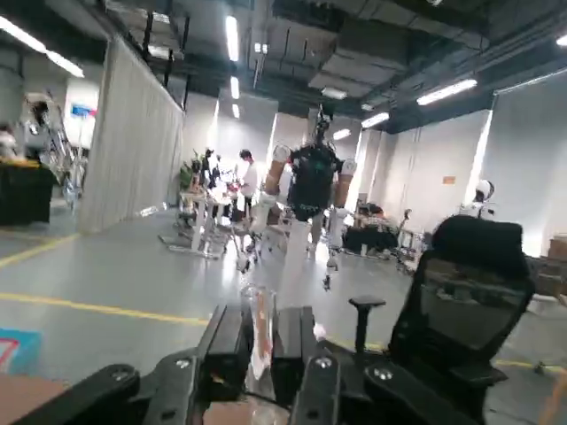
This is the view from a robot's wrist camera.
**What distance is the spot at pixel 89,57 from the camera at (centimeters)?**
661.6 centimeters.

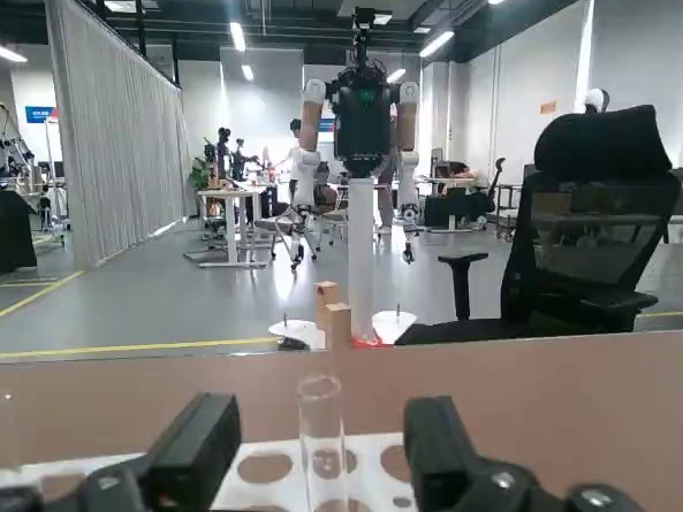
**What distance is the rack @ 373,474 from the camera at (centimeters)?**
18.2 centimeters.

